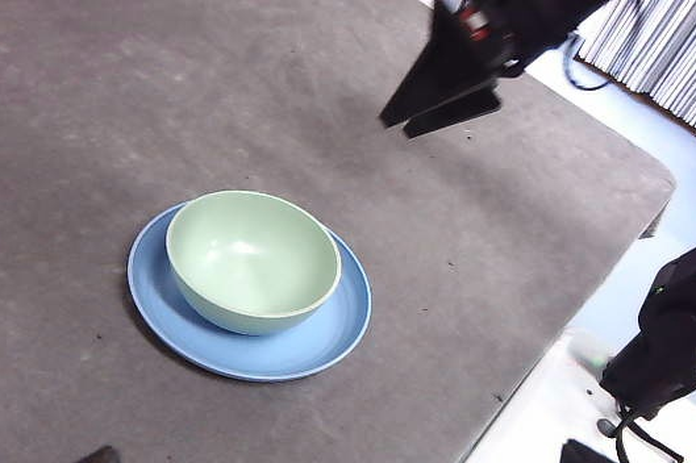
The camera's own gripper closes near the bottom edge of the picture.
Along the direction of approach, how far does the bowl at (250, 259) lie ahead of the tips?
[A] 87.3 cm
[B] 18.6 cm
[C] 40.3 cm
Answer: C
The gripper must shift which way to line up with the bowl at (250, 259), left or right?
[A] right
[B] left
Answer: B
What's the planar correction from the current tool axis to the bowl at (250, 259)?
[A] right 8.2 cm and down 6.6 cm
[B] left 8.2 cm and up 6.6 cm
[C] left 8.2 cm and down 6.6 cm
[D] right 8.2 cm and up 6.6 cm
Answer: C
